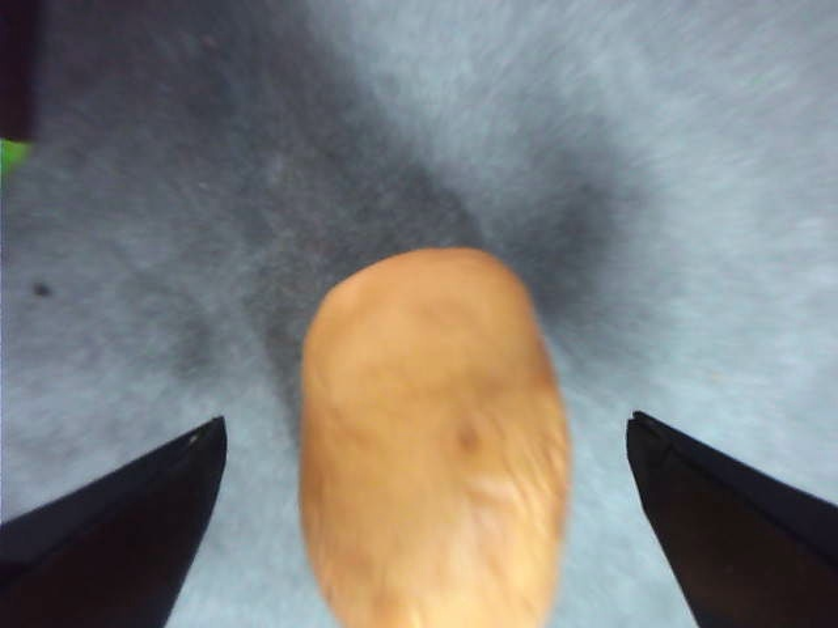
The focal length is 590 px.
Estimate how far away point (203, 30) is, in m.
0.14
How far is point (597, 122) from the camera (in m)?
0.16
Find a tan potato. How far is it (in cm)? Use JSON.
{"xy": [435, 461], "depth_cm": 10.8}
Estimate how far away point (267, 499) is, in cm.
16.1
